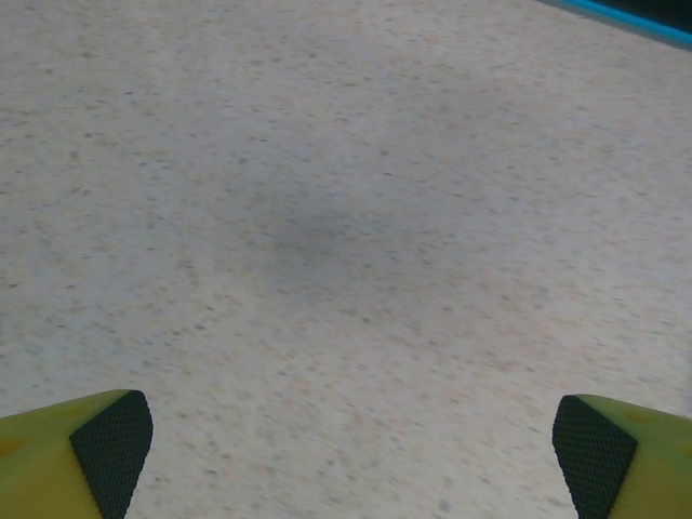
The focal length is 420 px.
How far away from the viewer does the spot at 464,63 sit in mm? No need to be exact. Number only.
330
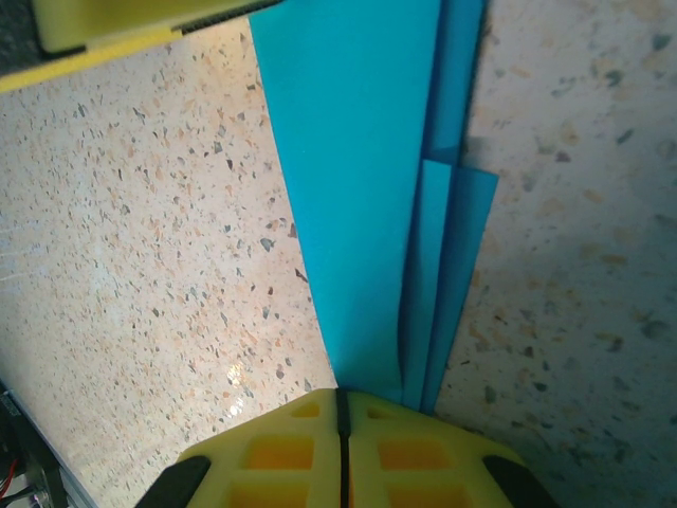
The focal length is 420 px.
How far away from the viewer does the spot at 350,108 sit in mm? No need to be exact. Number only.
71
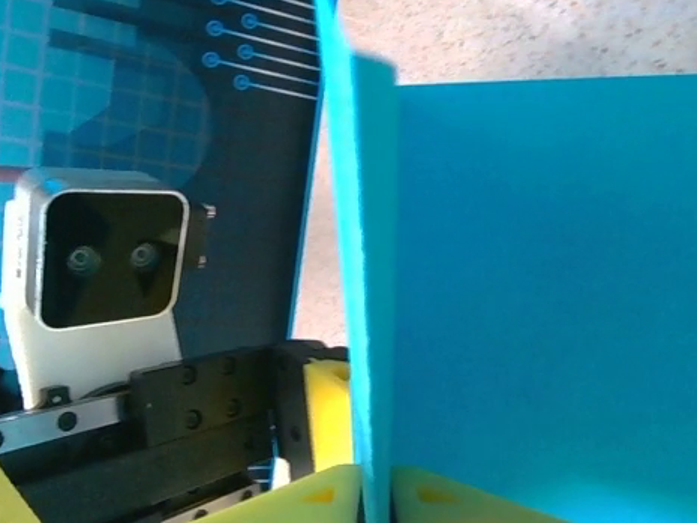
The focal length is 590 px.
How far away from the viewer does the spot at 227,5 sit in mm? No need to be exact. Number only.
698
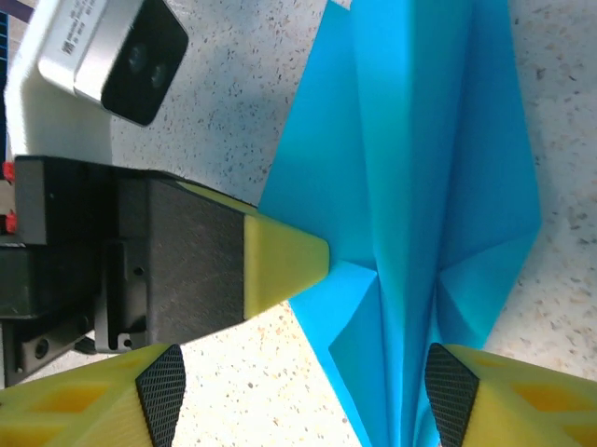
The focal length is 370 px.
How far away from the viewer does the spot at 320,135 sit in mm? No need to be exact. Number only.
141
